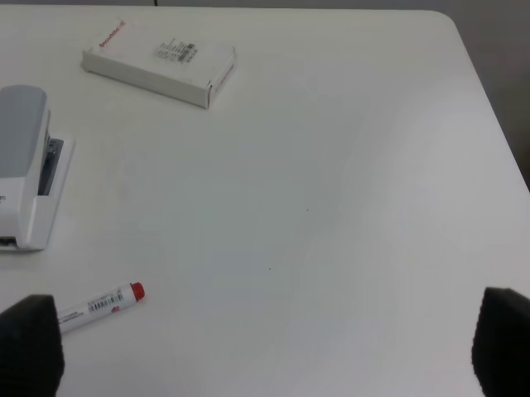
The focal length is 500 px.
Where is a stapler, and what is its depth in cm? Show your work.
Location: (26, 178)
Edge pixels: (37, 87), (37, 250)
Size in pixels = 250 - 87 = 163 px
Actual size ≈ 13.8 cm
Depth = focal length × actual size / size in pixels = 500 × 13.8 / 163 = 42.3 cm
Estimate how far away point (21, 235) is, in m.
0.39
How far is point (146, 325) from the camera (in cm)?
39.0
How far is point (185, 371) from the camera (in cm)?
37.0
